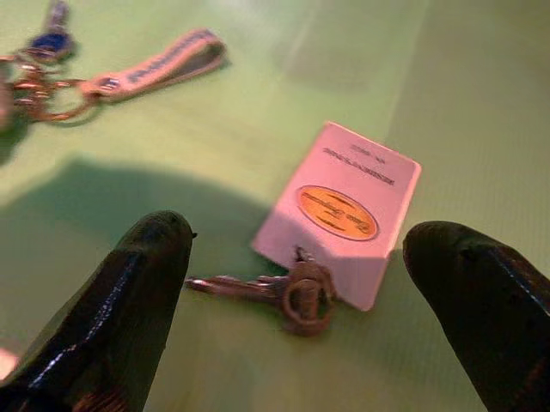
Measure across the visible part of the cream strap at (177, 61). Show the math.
Real span ≈ 6.5 cm
Edges: (100, 97), (220, 42)
Span in pixels = √((220 - 100)² + (97 - 42)²) = 132 px
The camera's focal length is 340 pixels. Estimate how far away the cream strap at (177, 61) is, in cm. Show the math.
Distance = focal length · real span / span in pixels = 340 · 6.5 / 132 = 16.7 cm
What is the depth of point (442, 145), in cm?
17.7
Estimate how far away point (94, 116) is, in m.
0.15
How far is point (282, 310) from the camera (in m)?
0.12
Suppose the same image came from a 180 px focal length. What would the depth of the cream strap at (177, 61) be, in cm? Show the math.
Distance = focal length · real span / span in pixels = 180 · 6.5 / 132 = 8.9 cm
